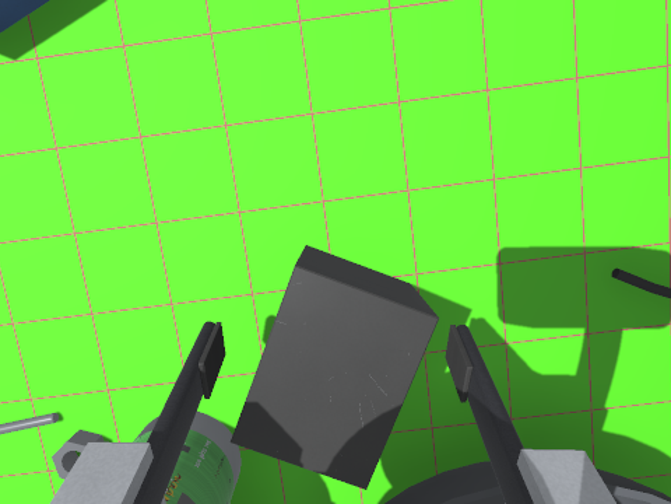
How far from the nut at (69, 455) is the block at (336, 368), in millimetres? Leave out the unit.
152

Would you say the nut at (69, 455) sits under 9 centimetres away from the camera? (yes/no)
no

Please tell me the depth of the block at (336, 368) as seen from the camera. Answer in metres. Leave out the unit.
0.141

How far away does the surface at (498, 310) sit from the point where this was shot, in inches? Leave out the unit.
7.6

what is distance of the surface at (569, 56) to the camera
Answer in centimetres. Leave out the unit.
17.9

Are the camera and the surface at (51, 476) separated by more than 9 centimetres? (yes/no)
yes

